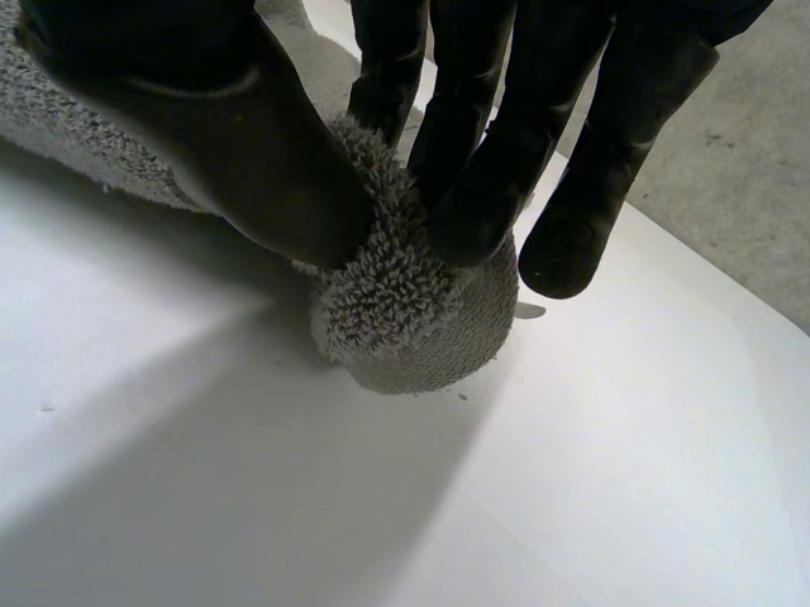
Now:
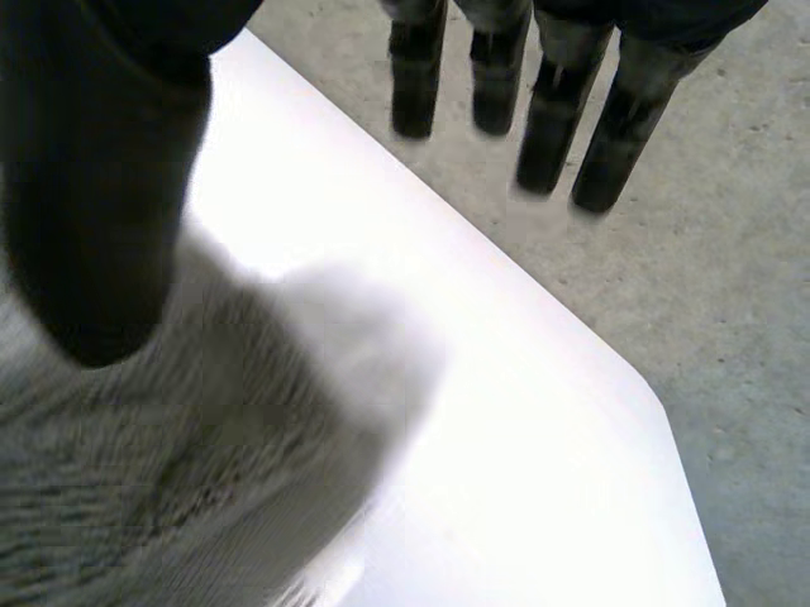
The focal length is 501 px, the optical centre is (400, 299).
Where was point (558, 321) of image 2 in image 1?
[713, 279]
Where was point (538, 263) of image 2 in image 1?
[688, 229]
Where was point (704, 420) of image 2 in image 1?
out of view
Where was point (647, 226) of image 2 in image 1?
[799, 186]
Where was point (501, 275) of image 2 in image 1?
[657, 240]
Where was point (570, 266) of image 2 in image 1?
[720, 229]
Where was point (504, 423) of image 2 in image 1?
[687, 348]
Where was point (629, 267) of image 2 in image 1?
[781, 226]
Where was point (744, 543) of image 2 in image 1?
out of view
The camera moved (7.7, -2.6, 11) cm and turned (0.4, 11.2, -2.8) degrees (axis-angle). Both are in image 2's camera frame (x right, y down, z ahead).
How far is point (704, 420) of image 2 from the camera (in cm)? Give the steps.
In image 1: out of view, so can't triangulate
Depth ≈ 53.9 cm
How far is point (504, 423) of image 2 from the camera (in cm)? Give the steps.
In image 1: (687, 348)
Lens distortion: small
With the camera's turn undone = (687, 348) rotated by (-0.4, -11.2, 2.8) degrees = (566, 358)
Disparity in y = 358 − 423 = -65 px
Pixels from centre = 358 − 299 = 59 px
Depth = (focal length × move down − pixels from centre × move ahead) / disparity = (501 × (-2.6) − 59 × 11) / (-65) = (-1302.6 − 649) / (-65) = -1951.6 / (-65) = 30.0 cm
